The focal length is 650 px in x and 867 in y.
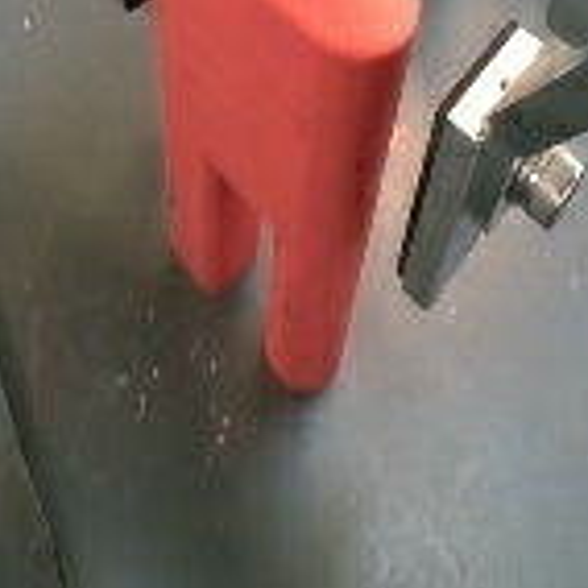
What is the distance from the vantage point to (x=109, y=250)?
8.27 inches

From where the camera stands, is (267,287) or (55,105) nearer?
(267,287)

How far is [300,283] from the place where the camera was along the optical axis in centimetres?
16.0

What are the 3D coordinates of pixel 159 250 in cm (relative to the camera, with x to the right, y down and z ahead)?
(-4.5, -1.1, 21.2)

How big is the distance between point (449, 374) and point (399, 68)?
0.334 feet

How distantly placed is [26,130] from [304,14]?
0.496 ft

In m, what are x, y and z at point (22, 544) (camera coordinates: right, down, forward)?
(-0.066, 0.045, 0.155)

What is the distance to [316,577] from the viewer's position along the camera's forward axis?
175 millimetres

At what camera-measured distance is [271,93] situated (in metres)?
0.129

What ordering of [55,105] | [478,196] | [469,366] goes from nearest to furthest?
[478,196]
[469,366]
[55,105]

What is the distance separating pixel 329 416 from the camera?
194 millimetres

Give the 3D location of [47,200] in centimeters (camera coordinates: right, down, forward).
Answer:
(-8.5, -2.4, 21.6)

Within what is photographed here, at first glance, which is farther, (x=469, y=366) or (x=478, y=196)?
(x=469, y=366)

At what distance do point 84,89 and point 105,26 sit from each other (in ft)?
0.090

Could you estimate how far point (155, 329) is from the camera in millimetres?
200

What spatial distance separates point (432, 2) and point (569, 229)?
96 millimetres

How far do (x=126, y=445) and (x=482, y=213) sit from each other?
4.44 inches

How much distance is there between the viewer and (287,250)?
15.5 centimetres

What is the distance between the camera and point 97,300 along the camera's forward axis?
20.2 cm

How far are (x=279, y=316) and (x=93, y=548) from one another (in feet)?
0.223

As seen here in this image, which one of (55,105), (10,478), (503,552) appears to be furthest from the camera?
(55,105)

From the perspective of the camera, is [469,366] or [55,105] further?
[55,105]

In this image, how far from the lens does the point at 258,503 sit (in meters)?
0.182
